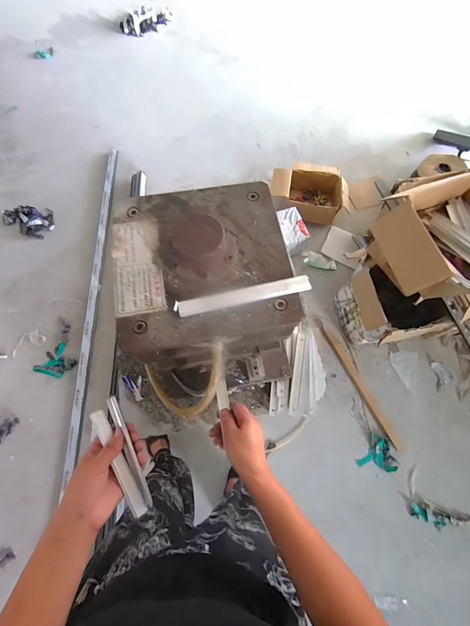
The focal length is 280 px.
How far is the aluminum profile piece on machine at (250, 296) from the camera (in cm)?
34.1
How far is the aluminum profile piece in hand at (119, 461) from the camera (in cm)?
41.0
